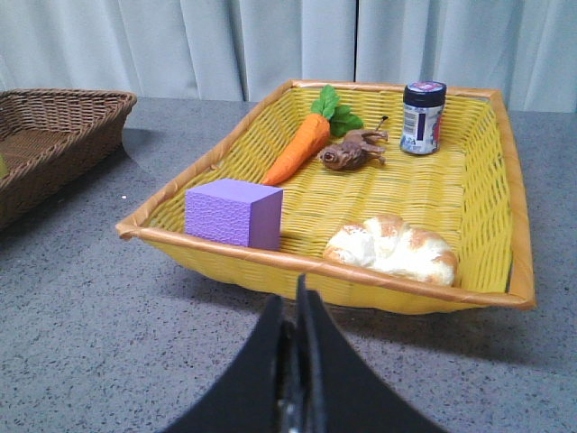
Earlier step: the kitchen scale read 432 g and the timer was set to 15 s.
Input: Is the toy carrot at pixel x=299, y=149 further back in the scene than the purple block at pixel x=233, y=214?
Output: Yes.
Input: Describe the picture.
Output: A dark gripper points toward a yellow basket holding several items on a speckled gray surface, with part of a brown basket at the left and a pale curtain behind.
Input: What depth does the camera see the brown toy at pixel x=352, y=150 at?
Output: 514 millimeters.
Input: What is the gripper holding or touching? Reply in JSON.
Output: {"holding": null, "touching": null}
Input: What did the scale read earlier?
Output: 432 g
